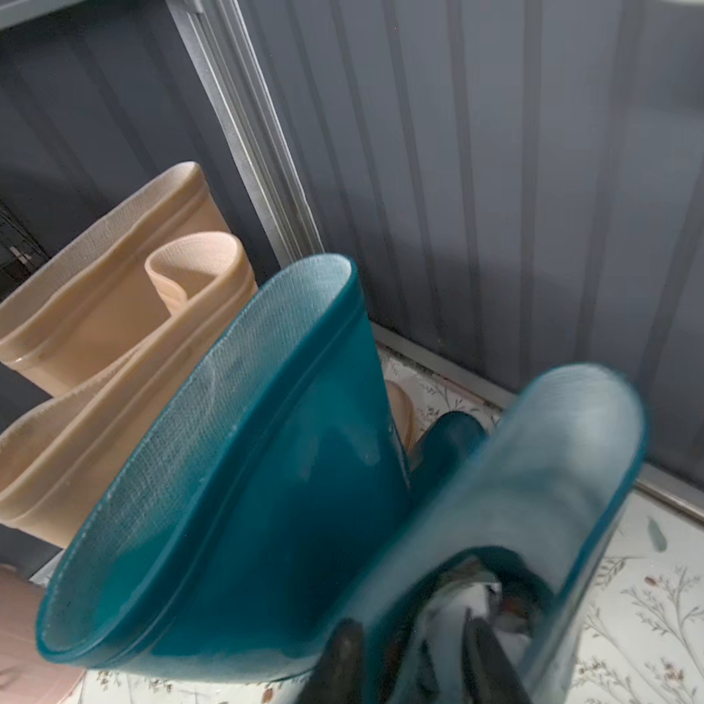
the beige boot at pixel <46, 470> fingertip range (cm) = 15.5
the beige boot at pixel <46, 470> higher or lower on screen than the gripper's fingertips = higher
